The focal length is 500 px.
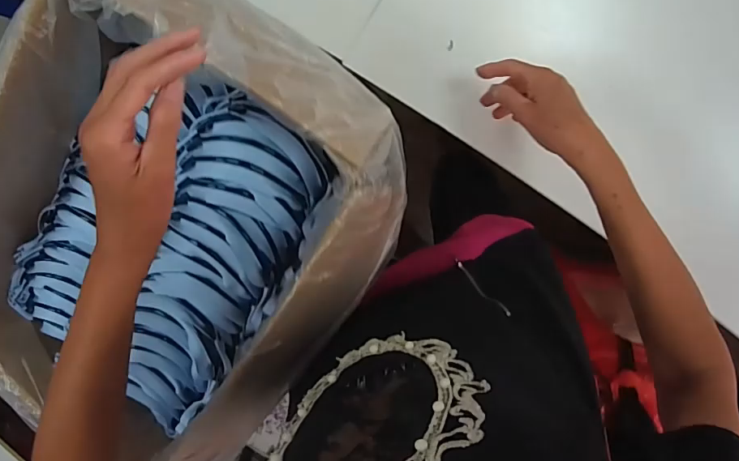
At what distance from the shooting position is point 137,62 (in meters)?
0.27

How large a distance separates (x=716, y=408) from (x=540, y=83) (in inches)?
13.69

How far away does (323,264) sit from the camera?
0.42 meters

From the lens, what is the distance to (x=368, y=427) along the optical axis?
0.34 m

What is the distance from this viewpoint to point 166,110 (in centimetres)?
28.8

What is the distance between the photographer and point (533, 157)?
24.95 inches

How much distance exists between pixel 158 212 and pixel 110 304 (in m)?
0.08

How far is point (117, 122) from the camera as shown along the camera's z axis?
10.67 inches

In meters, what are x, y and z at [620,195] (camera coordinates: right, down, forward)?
(0.231, -0.026, 0.420)

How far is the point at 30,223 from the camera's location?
1.954 ft

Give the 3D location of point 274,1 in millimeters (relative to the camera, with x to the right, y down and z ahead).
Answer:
(-128, -305, 614)

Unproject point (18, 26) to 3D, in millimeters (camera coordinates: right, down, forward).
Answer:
(-350, -190, 377)

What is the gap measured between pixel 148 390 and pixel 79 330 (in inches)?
13.03

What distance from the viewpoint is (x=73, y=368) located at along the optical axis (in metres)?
0.32

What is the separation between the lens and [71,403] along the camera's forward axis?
12.63 inches
